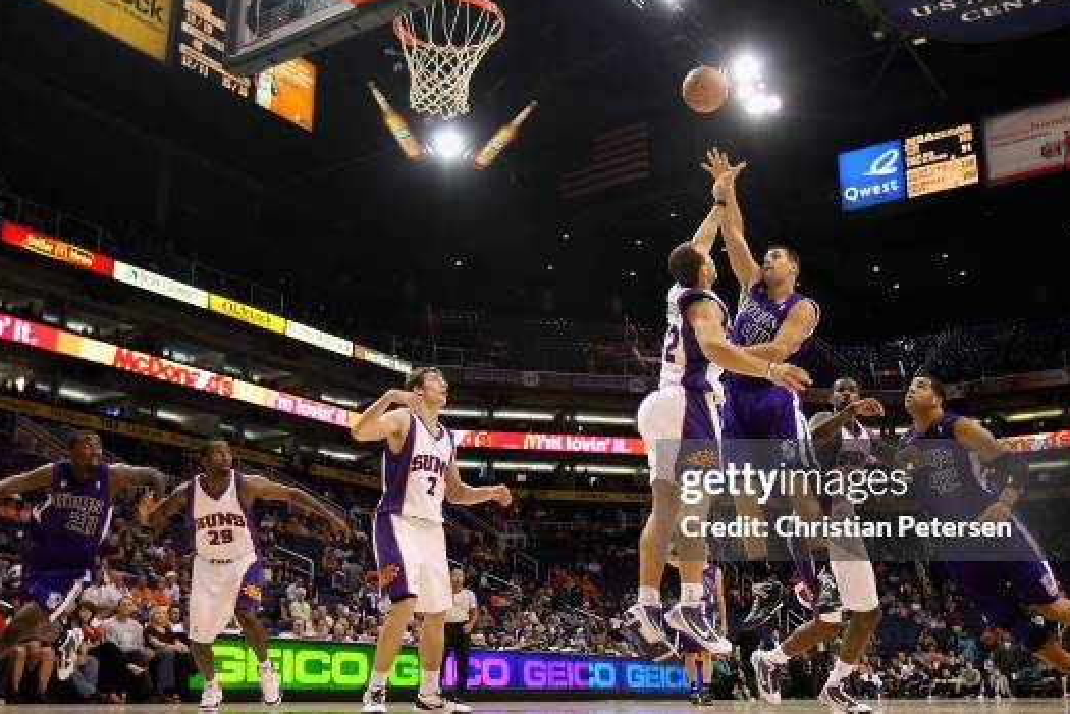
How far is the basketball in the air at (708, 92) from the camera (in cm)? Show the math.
Edges: (704, 64), (704, 114)
Actual size ≈ 32.0 cm
Size in pixels = 114 - 64 = 50 px
Focal length ≈ 1030 px
Distance = focal length · actual size / size in pixels = 1030 · 32.0 / 50 = 659.2 cm
